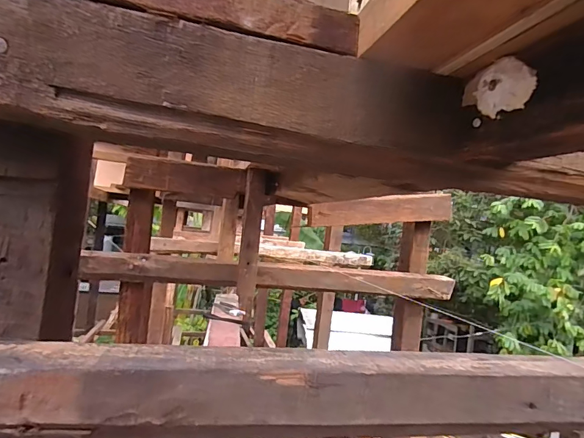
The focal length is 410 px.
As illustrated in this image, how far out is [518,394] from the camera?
0.30 m

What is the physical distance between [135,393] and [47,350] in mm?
65

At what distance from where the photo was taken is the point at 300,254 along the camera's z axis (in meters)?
1.69

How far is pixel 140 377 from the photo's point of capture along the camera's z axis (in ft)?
0.83

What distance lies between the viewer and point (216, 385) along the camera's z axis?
260 mm

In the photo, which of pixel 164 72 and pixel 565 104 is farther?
pixel 164 72

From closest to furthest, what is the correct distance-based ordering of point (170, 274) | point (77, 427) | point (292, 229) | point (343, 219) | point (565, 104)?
point (565, 104) → point (77, 427) → point (170, 274) → point (343, 219) → point (292, 229)

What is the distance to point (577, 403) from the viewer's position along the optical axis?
0.31m

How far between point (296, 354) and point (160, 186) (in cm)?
69.1

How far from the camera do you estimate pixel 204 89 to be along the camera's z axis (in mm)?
255

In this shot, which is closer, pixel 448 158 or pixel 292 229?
pixel 448 158

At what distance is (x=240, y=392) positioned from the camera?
10.37 inches

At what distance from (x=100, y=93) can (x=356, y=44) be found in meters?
0.17

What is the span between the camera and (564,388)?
311 millimetres

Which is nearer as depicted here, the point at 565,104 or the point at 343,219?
the point at 565,104

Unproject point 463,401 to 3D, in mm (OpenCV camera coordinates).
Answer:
(125, 132, 294)

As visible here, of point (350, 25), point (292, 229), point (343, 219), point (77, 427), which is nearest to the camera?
point (77, 427)

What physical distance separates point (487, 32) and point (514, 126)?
0.193 feet

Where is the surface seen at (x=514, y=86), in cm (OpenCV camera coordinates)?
(13.6, -8.1, 23.9)

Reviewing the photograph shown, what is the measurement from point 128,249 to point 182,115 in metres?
0.74

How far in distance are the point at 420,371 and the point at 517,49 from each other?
22.1 centimetres

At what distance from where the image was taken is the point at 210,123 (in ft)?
0.86

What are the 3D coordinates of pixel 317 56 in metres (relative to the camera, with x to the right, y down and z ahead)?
(0.018, -0.110, 0.270)
